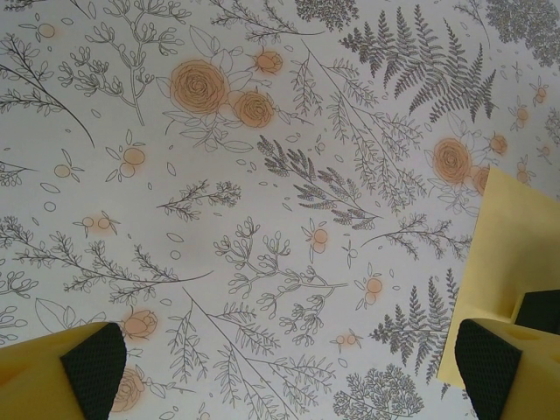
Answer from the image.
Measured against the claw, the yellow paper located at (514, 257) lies right.
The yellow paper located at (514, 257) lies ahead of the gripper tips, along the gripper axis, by 18.5 cm.
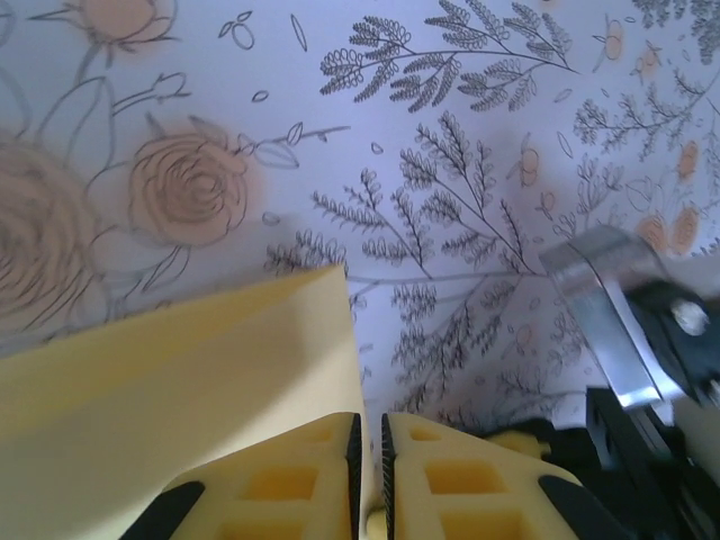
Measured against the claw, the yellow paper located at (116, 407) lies left.
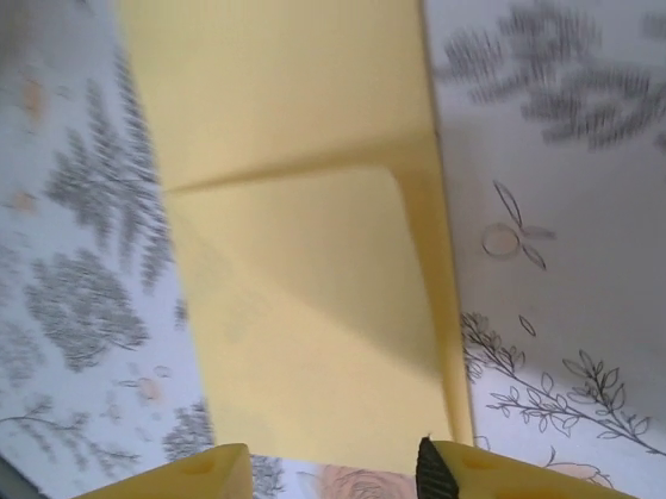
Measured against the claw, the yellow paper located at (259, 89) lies left.
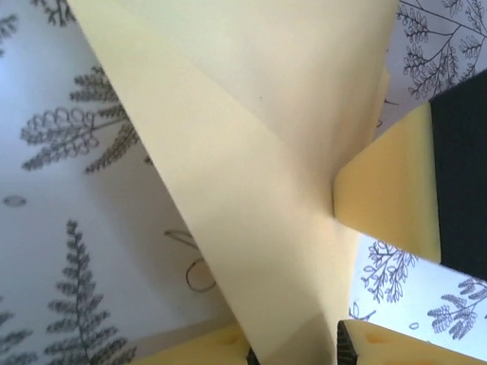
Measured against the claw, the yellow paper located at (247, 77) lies left.
